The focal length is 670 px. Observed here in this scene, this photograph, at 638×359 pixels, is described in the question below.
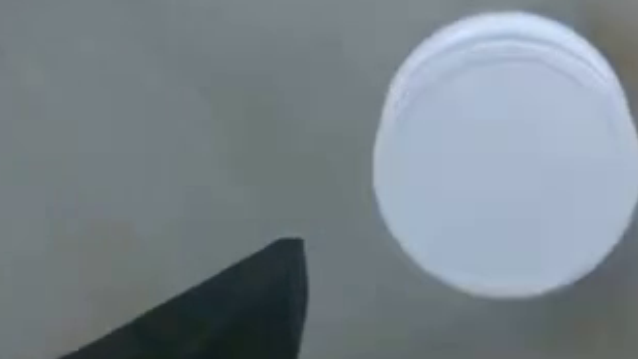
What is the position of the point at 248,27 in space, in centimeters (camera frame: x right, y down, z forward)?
(-1.6, -3.6, 16.4)

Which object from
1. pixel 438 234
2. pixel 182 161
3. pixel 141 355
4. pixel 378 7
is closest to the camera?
pixel 141 355

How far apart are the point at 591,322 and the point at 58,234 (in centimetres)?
14.1

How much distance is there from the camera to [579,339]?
0.17 meters

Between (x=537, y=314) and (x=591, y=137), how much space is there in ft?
0.30

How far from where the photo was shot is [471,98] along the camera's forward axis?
90mm

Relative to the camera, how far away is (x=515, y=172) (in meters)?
0.09

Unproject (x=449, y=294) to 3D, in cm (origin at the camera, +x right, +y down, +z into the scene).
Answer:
(3.4, 3.0, 17.2)

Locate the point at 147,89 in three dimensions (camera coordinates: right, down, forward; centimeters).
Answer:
(-4.1, -2.2, 17.4)

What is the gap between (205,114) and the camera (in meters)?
0.17

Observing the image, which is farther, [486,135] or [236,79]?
[236,79]

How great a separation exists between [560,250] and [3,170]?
0.488 ft

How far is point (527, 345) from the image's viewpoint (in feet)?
0.56

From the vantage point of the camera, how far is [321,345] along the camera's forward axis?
0.18 m

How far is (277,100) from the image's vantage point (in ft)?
0.55

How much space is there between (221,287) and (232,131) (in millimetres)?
87

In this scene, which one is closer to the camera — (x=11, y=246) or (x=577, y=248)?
(x=577, y=248)

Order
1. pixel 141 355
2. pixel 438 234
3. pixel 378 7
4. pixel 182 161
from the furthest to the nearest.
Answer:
pixel 182 161 > pixel 378 7 > pixel 438 234 > pixel 141 355

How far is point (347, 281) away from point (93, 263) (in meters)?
0.07

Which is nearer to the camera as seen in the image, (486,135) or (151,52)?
(486,135)

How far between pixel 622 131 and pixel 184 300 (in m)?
0.06

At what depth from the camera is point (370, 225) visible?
0.563ft

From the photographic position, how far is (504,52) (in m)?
0.09
